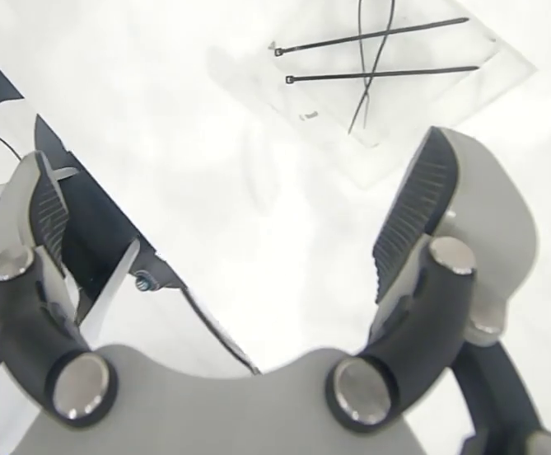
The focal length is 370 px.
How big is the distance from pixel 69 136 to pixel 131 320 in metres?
1.738

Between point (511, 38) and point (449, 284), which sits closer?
point (449, 284)

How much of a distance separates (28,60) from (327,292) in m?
0.312

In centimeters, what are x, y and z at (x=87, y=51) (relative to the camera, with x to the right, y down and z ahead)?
(-14.4, -13.3, 24.2)

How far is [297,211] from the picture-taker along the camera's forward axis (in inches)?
10.79

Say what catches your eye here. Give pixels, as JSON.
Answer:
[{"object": "zip ties", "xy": [407, 72]}]

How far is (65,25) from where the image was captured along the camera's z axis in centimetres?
23.3

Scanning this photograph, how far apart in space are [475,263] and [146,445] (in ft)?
0.225

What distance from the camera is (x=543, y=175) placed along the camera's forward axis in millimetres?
213

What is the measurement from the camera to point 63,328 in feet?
0.244

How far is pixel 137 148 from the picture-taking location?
285 mm

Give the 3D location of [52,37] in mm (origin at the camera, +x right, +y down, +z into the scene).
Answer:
(-178, -148, 243)

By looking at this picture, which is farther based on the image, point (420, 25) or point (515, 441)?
point (420, 25)

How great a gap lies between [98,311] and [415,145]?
445mm

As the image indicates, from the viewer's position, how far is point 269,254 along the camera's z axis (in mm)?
307

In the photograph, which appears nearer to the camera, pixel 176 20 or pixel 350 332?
pixel 176 20

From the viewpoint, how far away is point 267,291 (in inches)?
13.06

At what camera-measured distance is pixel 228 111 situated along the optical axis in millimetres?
241
